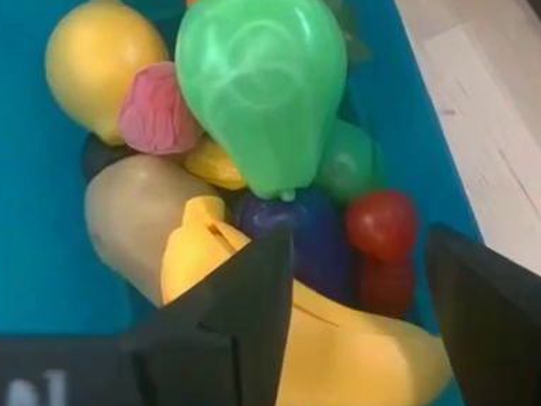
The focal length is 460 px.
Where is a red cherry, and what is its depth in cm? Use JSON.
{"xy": [382, 225], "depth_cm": 15.1}
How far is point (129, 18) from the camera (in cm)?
15.9
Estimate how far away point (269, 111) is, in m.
0.118
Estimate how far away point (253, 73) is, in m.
0.114
